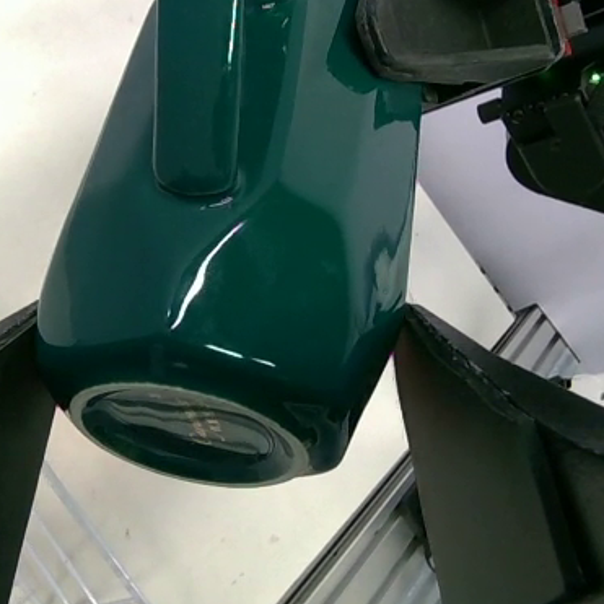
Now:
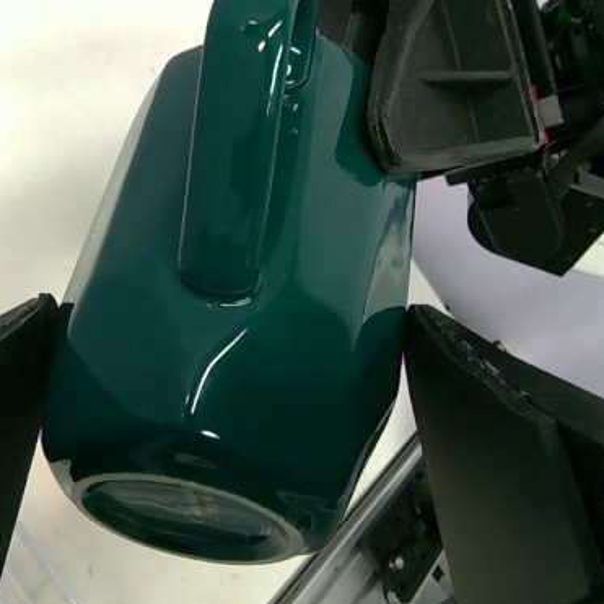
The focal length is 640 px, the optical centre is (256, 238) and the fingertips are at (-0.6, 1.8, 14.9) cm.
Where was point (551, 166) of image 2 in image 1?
[590, 90]
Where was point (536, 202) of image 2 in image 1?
[577, 131]
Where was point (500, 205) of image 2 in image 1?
[539, 138]
